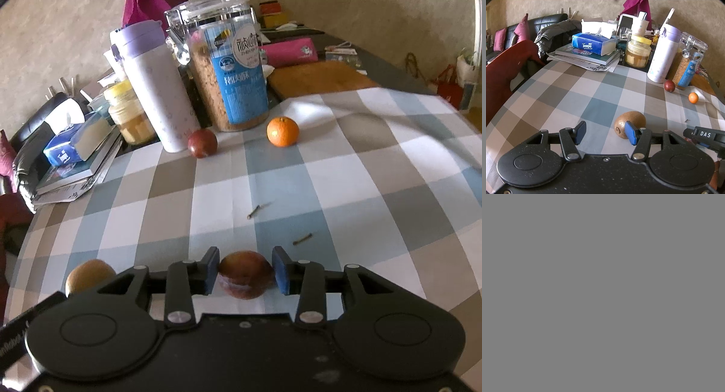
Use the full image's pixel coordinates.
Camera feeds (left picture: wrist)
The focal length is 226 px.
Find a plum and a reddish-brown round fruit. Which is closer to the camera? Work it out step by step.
Plum: pixel (202, 143), depth ≈ 26.4 cm
Reddish-brown round fruit: pixel (246, 278), depth ≈ 12.1 cm
Comparison: 12.1 < 26.4
Answer: reddish-brown round fruit
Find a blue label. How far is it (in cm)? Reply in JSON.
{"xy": [229, 69], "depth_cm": 23.4}
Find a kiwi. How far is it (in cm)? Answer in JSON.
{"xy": [89, 276], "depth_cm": 15.4}
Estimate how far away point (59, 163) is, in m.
0.37
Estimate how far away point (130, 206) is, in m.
0.26
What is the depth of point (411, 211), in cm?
17.2
